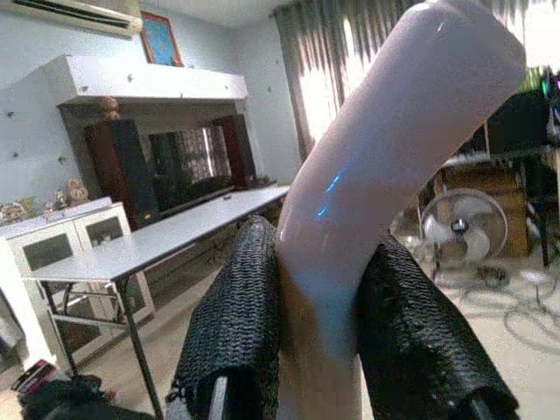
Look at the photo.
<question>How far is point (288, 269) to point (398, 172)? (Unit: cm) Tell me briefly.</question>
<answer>~3 centimeters</answer>
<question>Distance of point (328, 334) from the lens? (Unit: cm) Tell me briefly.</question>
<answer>Somewhere near 7 centimeters.</answer>
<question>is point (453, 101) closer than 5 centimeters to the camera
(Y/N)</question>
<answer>N</answer>
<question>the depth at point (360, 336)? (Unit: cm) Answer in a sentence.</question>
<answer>Point (360, 336) sits about 7 centimeters away.</answer>
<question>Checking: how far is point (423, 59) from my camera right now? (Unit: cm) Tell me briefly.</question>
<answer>Approximately 6 centimeters.</answer>
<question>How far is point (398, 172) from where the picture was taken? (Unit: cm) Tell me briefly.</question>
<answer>Close to 7 centimeters.</answer>
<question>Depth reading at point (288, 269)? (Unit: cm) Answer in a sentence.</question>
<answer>I'd estimate 8 centimeters.</answer>
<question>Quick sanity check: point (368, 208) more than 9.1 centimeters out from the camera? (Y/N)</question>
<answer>N</answer>
